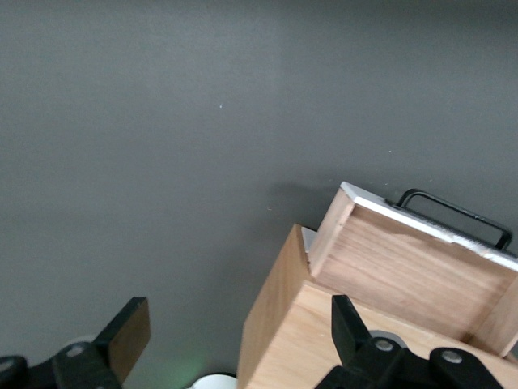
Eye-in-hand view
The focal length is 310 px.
**Do you need to move left to be aligned with the open drawer @ (413, 267)?**
No

**Forward gap along the approach axis between gripper tips and the open drawer @ (413, 267)?**
31.1 cm

